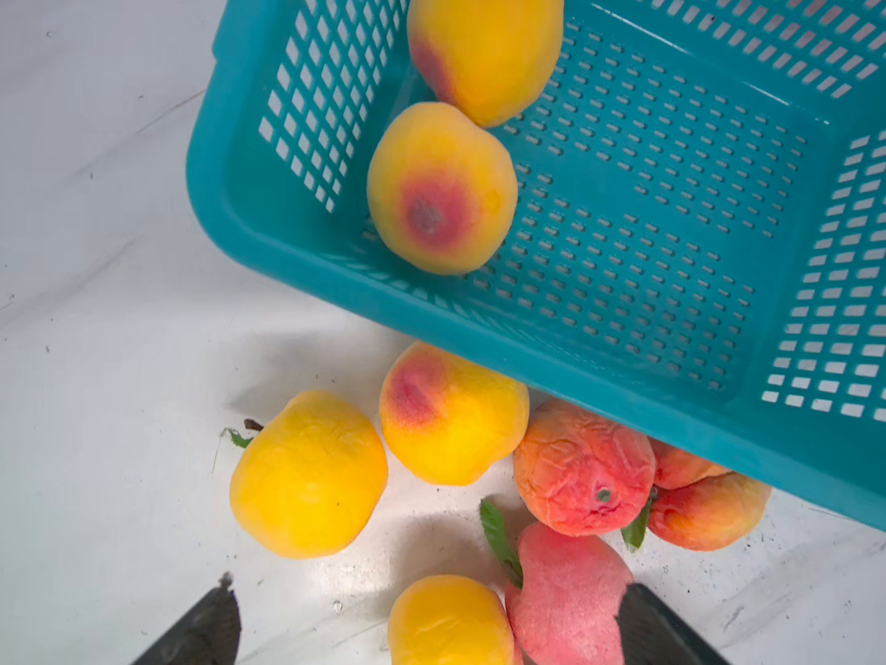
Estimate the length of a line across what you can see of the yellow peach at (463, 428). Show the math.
True size: about 6.9 cm
Edges: (381, 393), (513, 449)
Size in the image = sqrt((513 - 381)^2 + (449 - 393)^2) = 143 px
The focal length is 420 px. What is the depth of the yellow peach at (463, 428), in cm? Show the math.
Distance = focal length * true size / size in the image = 420 * 6.9 / 143 = 20.3 cm
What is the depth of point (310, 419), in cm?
19.1
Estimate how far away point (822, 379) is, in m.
0.230
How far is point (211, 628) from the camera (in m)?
0.085
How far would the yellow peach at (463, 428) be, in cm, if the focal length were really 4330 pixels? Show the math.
Distance = focal length * true size / size in the image = 4330 * 6.9 / 143 = 208.9 cm
